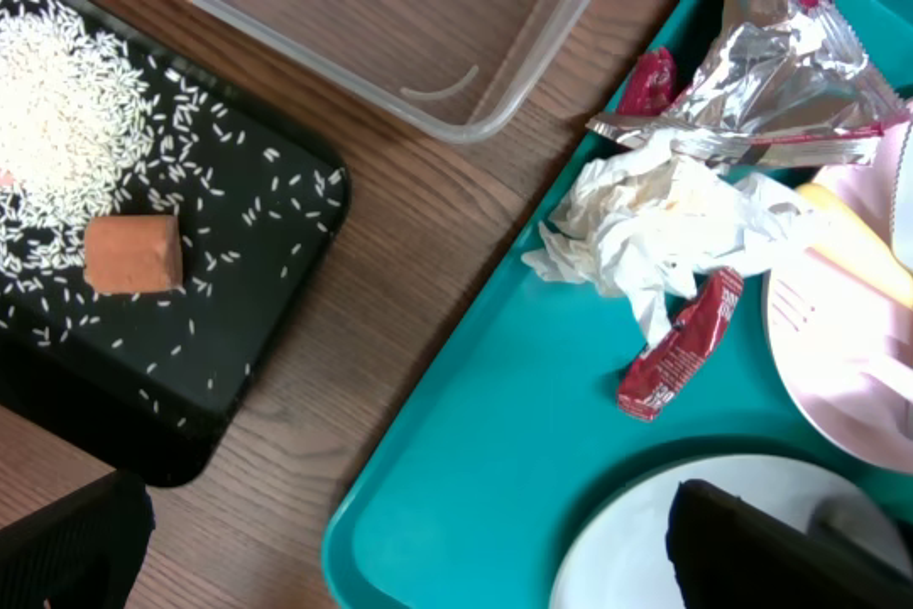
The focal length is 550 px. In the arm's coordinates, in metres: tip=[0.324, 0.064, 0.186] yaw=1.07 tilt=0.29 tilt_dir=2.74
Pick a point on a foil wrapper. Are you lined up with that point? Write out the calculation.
Foil wrapper: at (790, 102)
Where the gripper would land: (420, 308)
Gap right in the image: about 0.152 m
Gap up in the image: about 0.096 m
Image right, in the arm's axes = (cos(yaw), sin(yaw)) = (cos(1.07), sin(1.07)) = (0.480, 0.877)
Image up, in the arm's axes = (-sin(yaw), cos(yaw)) = (-0.877, 0.480)
Move = gap right * image right + gap up * image up = 0.152 * (0.480, 0.877) + 0.096 * (-0.877, 0.480) = (-0.011, 0.179) m
New position = tip + move = (0.324, 0.064) + (-0.011, 0.179) = (0.313, 0.243) m
Length of the move = sqrt((-0.011)^2 + 0.179^2) = 0.179 m
Lined up (within 0.02 m)? 0.179 >= 0.02, so no
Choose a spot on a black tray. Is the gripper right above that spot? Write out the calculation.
Black tray: at (76, 386)
Where the gripper would land: (420, 308)
Gap right in the image: about -0.185 m
Gap up in the image: about -0.044 m
Image right, in the arm's axes = (cos(yaw), sin(yaw)) = (cos(1.07), sin(1.07)) = (0.480, 0.877)
Image up, in the arm's axes = (-sin(yaw), cos(yaw)) = (-0.877, 0.480)
Move = gap right * image right + gap up * image up = -0.185 * (0.480, 0.877) + (-0.044) * (-0.877, 0.480) = (-0.050, -0.183) m
New position = tip + move = (0.324, 0.064) + (-0.050, -0.183) = (0.274, -0.119) m
Length of the move = sqrt((-0.050)^2 + (-0.183)^2) = 0.190 m
Lined up (within 0.02 m)? 0.190 >= 0.02, so no
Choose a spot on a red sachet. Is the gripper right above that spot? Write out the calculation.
Red sachet: at (666, 364)
Where the gripper would land: (420, 308)
Gap right in the image: about 0.119 m
Gap up in the image: about -0.022 m
Image right, in the arm's axes = (cos(yaw), sin(yaw)) = (cos(1.07), sin(1.07)) = (0.480, 0.877)
Image up, in the arm's axes = (-sin(yaw), cos(yaw)) = (-0.877, 0.480)
Move = gap right * image right + gap up * image up = 0.119 * (0.480, 0.877) + (-0.022) * (-0.877, 0.480) = (0.076, 0.094) m
New position = tip + move = (0.324, 0.064) + (0.076, 0.094) = (0.400, 0.158) m
Length of the move = sqrt(0.076^2 + 0.094^2) = 0.121 m
Lined up (within 0.02 m)? 0.121 >= 0.02, so no
